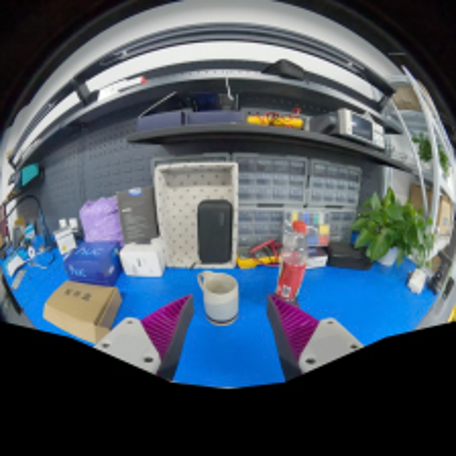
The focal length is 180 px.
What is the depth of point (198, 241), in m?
0.575
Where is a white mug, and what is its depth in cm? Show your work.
Location: (218, 298)
Edge pixels: (204, 297), (237, 297)
Apparent size = 237 - 204 = 33 px
True size ≈ 6.8 cm
Depth = focal length * true size / apparent size = 180 * 6.8 / 33 = 37.1 cm
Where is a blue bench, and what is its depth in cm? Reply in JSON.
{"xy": [235, 336], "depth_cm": 34.2}
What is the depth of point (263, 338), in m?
0.332
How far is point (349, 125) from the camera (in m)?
0.354
